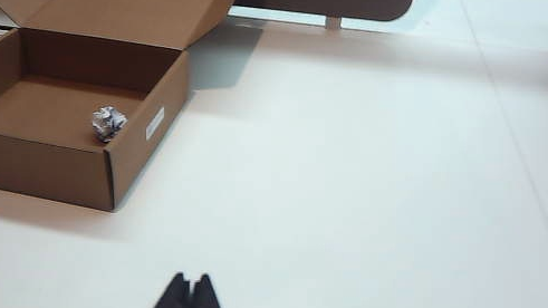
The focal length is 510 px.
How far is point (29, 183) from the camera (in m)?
0.42
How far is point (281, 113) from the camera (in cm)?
55.1
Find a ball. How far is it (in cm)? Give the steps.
Location: (107, 123)
Endpoints: (95, 132), (118, 111)
Span in the image = sqrt((118 - 95)^2 + (132 - 111)^2) = 31 px
Actual span ≈ 3.0 cm
Distance from the camera = focal length * actual span / span in the image = 510 * 3.0 / 31 = 49.4 cm
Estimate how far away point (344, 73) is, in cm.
63.3
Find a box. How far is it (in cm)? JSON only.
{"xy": [25, 156], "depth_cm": 40.6}
